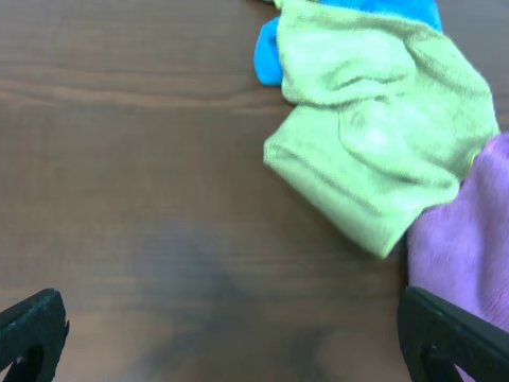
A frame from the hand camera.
> fingers to the green cloth at pixel 379,141 how far
Reply in plain English.
23.1 cm, roughly.
> Does the magenta cloth at pixel 489,239 lie closer than 40 cm to the tips of the claw? (yes/no)
Yes.
